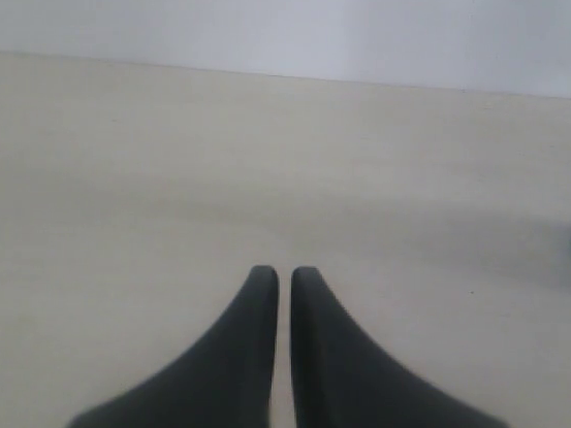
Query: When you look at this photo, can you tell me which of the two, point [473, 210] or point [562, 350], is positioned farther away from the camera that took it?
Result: point [473, 210]
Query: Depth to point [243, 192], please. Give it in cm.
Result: 45.5
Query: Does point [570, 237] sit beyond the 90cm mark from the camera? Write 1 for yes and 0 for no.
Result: 0
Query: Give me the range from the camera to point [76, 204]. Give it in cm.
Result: 43.0
